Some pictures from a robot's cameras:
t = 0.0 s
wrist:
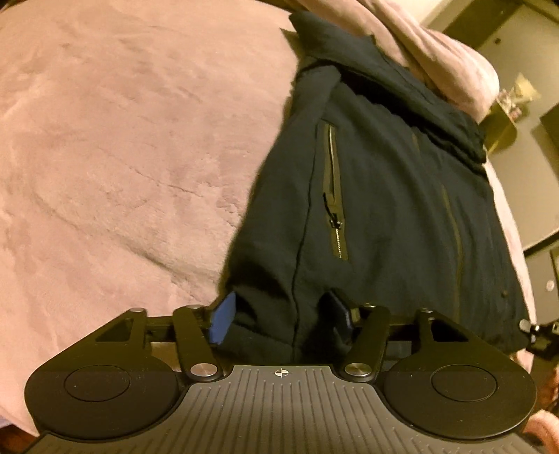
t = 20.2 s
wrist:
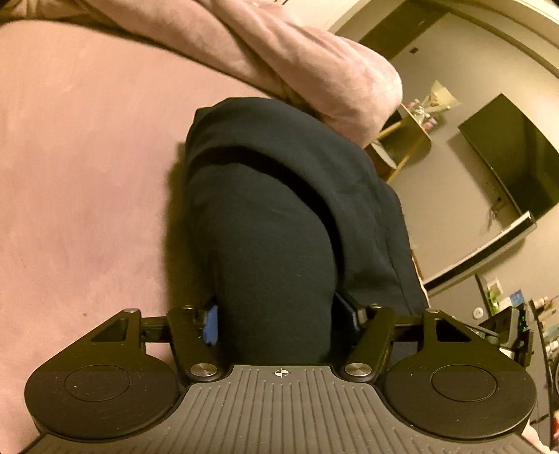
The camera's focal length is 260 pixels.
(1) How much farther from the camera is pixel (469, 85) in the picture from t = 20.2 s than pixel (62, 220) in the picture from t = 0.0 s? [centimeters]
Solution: 134.5 centimetres
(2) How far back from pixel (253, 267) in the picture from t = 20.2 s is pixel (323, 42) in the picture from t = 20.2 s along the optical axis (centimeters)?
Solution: 35.5 centimetres
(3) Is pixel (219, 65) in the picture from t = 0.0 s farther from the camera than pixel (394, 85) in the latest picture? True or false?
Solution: false
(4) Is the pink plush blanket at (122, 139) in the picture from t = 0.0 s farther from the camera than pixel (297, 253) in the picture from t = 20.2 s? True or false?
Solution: true
